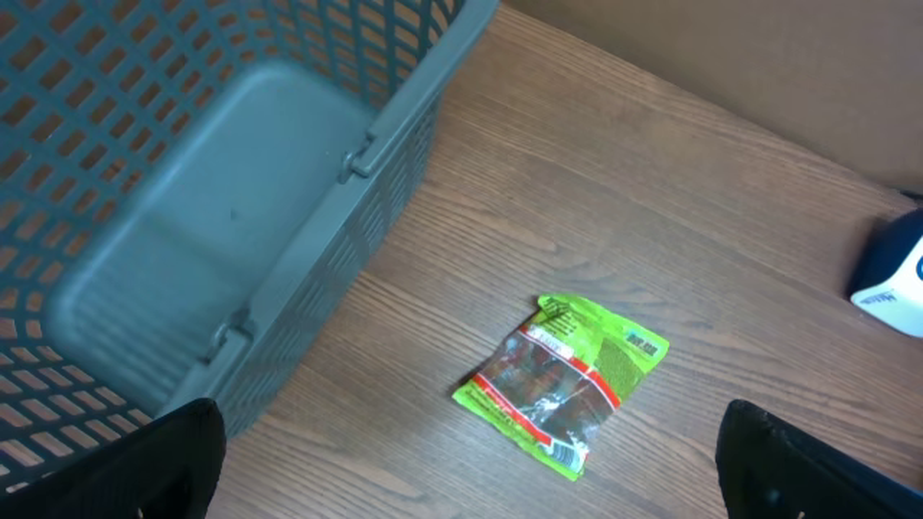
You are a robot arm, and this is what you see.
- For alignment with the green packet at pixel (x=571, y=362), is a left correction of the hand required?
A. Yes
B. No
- B
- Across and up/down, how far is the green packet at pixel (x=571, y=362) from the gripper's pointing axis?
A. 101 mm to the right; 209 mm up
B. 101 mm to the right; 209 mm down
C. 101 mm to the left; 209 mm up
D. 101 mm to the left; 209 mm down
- B
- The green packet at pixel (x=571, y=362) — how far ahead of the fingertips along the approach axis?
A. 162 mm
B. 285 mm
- B
